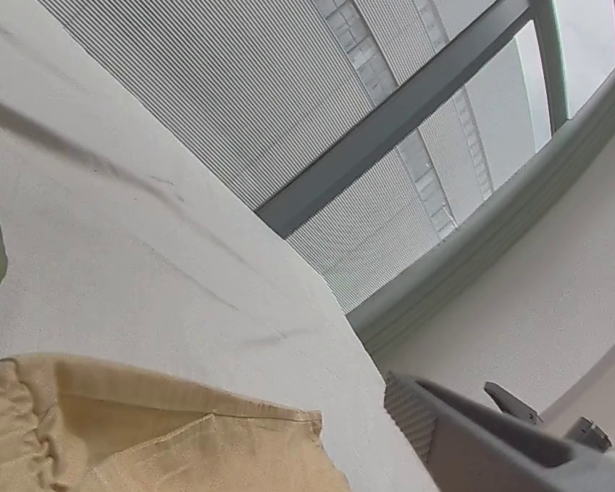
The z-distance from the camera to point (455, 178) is 178.8 centimeters.
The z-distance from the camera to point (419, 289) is 193.0 centimeters.
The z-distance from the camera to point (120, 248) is 32.7 centimeters.
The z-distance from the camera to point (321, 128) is 141.7 centimeters.
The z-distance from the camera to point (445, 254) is 188.8 centimeters.
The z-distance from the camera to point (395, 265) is 195.1 centimeters.
